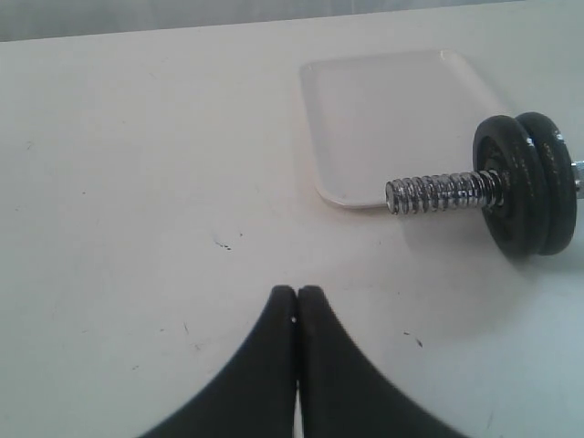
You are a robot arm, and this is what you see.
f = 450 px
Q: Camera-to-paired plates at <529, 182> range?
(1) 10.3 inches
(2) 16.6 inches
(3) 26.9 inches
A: 1
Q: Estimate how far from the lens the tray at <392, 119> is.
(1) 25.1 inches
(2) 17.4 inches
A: 2
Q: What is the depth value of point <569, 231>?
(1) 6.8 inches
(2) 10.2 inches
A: 2
